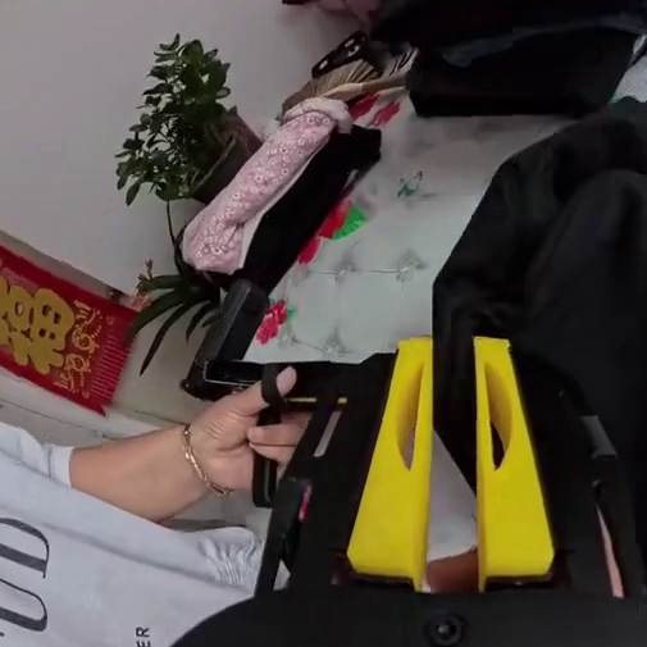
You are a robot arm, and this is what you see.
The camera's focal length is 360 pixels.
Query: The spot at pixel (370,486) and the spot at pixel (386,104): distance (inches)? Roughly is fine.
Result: 32 inches.
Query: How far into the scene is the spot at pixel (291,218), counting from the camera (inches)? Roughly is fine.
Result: 24 inches.
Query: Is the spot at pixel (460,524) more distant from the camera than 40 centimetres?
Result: No.
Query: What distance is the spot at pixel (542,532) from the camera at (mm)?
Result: 50 millimetres.
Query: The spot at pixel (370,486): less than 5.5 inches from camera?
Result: Yes.
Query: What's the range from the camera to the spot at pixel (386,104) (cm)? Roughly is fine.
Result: 70 centimetres.
